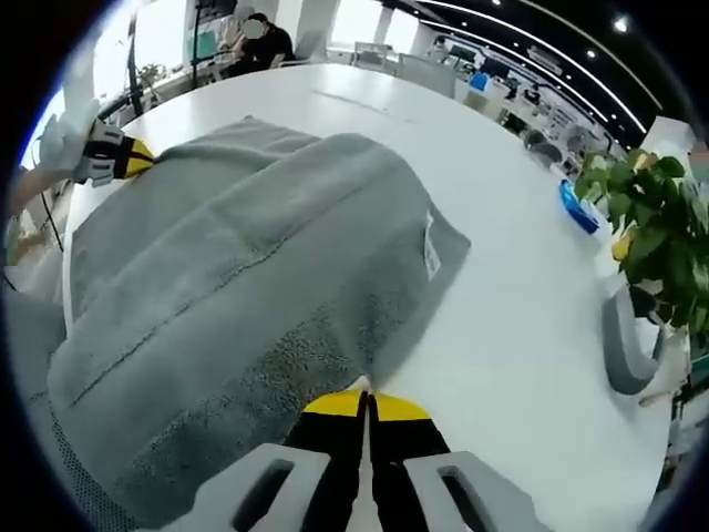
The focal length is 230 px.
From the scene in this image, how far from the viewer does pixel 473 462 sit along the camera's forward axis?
50 millimetres

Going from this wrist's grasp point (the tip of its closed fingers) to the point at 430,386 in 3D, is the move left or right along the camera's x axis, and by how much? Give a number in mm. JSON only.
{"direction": "right", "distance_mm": 30}

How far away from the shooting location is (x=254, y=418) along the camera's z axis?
0.323 feet

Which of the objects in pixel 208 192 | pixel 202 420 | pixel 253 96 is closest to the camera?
pixel 202 420

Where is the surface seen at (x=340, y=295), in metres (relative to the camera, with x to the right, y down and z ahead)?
(-0.013, 0.009, 0.140)

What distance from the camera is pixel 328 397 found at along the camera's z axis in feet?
0.308

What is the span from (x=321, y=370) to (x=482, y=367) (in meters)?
0.109

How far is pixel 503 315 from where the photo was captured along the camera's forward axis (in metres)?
0.168

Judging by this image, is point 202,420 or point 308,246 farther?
point 308,246

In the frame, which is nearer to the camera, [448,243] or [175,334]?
[175,334]

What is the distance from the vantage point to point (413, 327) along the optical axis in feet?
0.483

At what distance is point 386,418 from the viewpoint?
81 millimetres

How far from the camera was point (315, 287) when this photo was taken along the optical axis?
5.45 inches

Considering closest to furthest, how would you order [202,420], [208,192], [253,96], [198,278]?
[202,420] < [198,278] < [208,192] < [253,96]

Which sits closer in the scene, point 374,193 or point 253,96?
point 374,193

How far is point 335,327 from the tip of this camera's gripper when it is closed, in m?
0.039

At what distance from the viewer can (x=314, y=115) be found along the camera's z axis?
311 millimetres

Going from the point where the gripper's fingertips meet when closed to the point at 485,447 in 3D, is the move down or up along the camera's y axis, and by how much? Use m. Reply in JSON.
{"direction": "down", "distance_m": 0.055}

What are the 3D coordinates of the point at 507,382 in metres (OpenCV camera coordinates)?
(0.107, 0.076, 0.137)

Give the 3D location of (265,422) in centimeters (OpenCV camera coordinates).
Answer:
(-5.1, 7.5, 9.9)

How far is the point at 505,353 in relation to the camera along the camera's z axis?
0.150 m

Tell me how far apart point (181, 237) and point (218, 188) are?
0.200 ft

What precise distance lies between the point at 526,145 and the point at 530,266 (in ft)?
2.064

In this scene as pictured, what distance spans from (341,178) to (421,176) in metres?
0.118

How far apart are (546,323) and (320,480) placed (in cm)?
23.1

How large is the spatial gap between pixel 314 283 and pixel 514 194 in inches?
13.54

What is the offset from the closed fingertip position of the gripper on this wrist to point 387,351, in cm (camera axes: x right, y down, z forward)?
(0.3, -1.3, 0.8)
